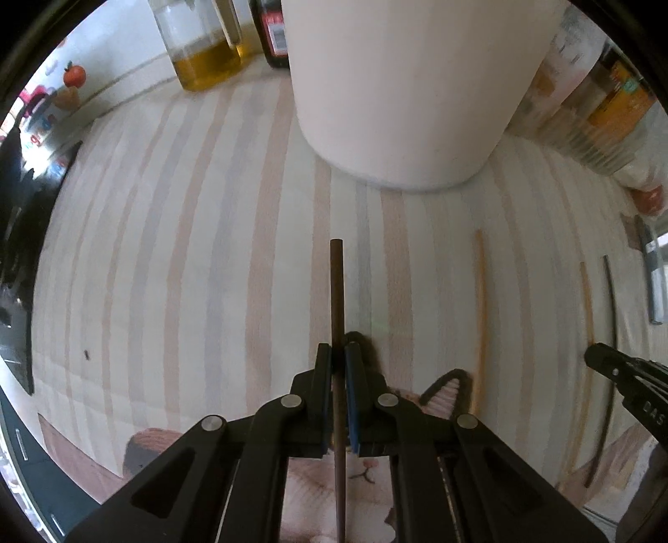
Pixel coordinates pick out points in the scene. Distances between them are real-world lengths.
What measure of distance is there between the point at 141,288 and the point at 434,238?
21.5 cm

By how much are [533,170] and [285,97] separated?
0.808 feet

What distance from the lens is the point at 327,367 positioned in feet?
0.309

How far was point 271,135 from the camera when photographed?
16.7cm

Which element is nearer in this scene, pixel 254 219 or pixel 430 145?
pixel 430 145

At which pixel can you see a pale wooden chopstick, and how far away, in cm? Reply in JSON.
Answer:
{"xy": [479, 300], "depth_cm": 15.0}

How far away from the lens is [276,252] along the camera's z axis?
15.6cm

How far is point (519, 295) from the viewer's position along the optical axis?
14.9 cm

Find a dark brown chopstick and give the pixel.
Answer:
(336, 287)

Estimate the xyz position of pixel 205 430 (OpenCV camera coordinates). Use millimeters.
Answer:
(-37, 40, 57)

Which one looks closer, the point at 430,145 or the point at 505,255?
the point at 430,145

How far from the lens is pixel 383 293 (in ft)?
0.499

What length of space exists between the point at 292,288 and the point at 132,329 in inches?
5.24

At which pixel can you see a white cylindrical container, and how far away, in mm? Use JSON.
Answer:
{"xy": [396, 92], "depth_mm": 84}

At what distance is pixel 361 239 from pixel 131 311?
0.181 meters

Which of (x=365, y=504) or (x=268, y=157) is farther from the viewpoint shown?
(x=268, y=157)

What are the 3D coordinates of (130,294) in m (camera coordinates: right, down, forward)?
(-0.159, 0.002, 0.150)

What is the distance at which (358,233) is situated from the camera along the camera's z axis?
6.22 inches

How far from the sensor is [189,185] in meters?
0.162

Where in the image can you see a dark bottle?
(272, 33)

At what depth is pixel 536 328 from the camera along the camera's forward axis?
145 millimetres
